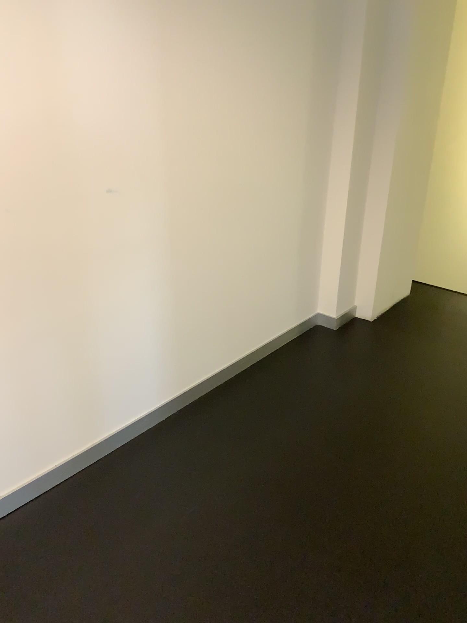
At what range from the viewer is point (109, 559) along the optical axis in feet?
5.53

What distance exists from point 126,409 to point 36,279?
2.42 feet

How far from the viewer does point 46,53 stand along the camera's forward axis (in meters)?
1.52

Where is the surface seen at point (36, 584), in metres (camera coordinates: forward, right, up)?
(1.61, -0.62, -0.85)

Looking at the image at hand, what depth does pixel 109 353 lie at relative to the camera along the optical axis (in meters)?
2.04

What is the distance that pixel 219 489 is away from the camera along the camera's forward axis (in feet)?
6.52

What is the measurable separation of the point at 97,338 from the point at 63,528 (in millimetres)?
677

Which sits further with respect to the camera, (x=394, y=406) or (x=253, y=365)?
(x=253, y=365)

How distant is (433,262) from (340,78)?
2213mm

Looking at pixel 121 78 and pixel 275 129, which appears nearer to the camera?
pixel 121 78

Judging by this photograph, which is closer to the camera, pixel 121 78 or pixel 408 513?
pixel 121 78

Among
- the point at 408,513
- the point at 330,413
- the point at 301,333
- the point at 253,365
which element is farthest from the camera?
the point at 301,333

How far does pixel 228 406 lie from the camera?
2.48 metres

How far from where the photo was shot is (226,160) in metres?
2.25

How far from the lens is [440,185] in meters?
3.97

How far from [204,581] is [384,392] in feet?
4.49

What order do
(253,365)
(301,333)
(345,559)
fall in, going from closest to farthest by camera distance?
(345,559) < (253,365) < (301,333)

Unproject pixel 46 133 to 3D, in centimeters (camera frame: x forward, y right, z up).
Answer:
(159, -58, 54)

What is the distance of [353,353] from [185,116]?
163 centimetres

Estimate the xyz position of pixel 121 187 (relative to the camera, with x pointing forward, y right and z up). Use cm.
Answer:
(187, -41, 44)

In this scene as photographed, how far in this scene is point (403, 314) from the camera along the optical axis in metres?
3.49

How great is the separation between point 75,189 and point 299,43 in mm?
1352

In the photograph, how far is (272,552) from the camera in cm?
173
